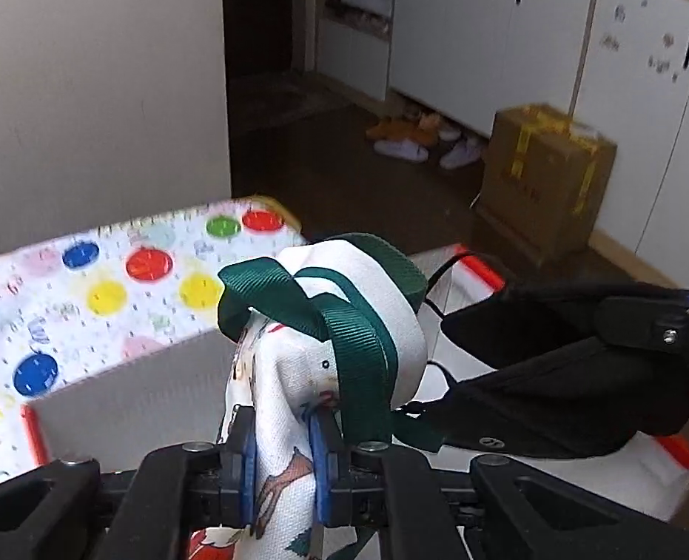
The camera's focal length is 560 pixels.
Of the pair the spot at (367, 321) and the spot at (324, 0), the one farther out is the spot at (324, 0).
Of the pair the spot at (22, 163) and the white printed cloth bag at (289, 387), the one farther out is the spot at (22, 163).
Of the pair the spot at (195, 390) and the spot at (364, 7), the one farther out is the spot at (364, 7).
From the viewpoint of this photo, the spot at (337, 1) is 2.59 m away.
